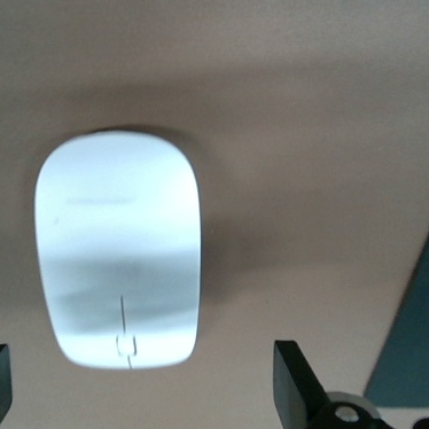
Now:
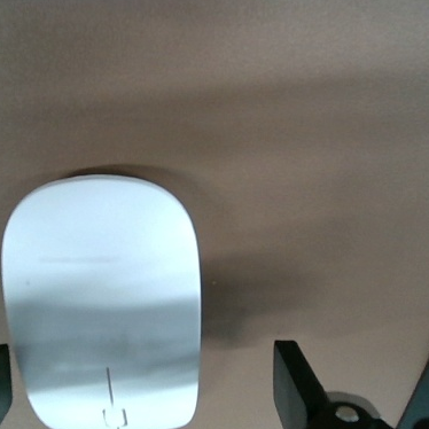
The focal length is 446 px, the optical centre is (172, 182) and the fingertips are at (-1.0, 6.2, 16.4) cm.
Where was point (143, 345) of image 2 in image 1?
[151, 286]
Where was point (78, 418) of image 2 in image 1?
[95, 349]
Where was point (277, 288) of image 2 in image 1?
[267, 243]
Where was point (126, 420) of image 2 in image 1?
[136, 349]
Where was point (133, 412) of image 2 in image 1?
[142, 344]
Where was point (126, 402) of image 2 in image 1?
[136, 335]
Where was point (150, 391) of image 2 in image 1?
[157, 330]
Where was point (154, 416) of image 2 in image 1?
[159, 350]
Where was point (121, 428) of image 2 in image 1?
[131, 358]
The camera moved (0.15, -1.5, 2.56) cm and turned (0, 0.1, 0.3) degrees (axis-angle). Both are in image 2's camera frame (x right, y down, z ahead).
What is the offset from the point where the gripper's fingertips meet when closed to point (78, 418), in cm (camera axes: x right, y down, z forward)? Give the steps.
Match in image 1: (95, 349)
Lens distortion: small
Corrected for the turn = (95, 349) rotated by (0, -0.1, -0.3) degrees = (95, 349)
Parallax in y = 349 - 418 = -69 px
Pixels from centre = 349 - 182 = 167 px
Depth = (focal length · move down - pixels from centre · move ahead) / parallax = (446 · (-1.5) - 167 · 2.56) / (-69) = (-669 - 427.52) / (-69) = -1096.52 / (-69) = 15.9 cm
Right of the camera = (x - centre x) · depth / focal length = (78 - 172) · 15.9 / 446 = -3.4 cm
Down from the camera = (y - centre y) · depth / focal length = (418 - 182) · 15.9 / 446 = 8.4 cm
Offset = (right, down, depth) - fingertips = (-3.4, 8.4, 15.9) - (-1.0, 6.2, 16.4) = (-2.4, 2.2, -0.5) cm
If I closed now, would that point be between the fingertips? no
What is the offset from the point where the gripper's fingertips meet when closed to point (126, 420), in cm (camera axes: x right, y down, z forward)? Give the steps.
Match in image 1: (136, 349)
Lens distortion: small
Corrected for the turn = (136, 349) rotated by (0, -0.1, -0.3) degrees = (136, 349)
Parallax in y = 349 - 420 = -71 px
Pixels from centre = 349 - 182 = 167 px
Depth = (focal length · move down - pixels from centre · move ahead) / parallax = (446 · (-1.5) - 167 · 2.56) / (-71) = (-669 - 427.52) / (-71) = -1096.52 / (-71) = 15.4 cm
Right of the camera = (x - centre x) · depth / focal length = (126 - 172) · 15.4 / 446 = -1.6 cm
Down from the camera = (y - centre y) · depth / focal length = (420 - 182) · 15.4 / 446 = 8.2 cm
Offset = (right, down, depth) - fingertips = (-1.6, 8.2, 15.4) - (-1.0, 6.2, 16.4) = (-0.6, 2.0, -1.0) cm
If I closed now, would that point be between the fingertips? no
